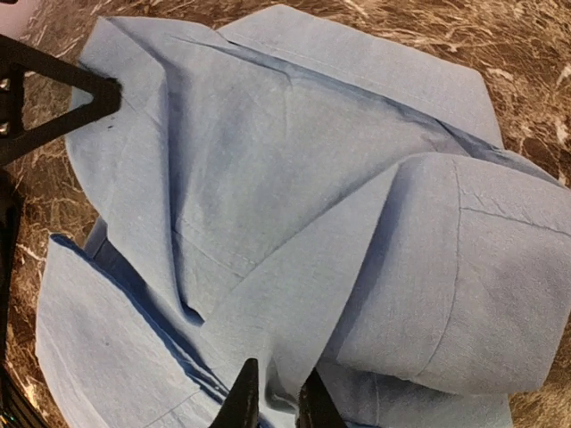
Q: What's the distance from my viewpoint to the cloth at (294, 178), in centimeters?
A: Depth: 13.2 cm.
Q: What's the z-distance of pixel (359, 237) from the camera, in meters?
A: Estimated at 0.103 m.
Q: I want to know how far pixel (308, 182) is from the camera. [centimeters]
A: I'd say 13.0 cm.
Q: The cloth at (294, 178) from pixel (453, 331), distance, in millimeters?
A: Approximately 90 mm.
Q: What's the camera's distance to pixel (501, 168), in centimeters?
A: I'd say 10.6 cm.
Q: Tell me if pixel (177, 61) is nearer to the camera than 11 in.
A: yes
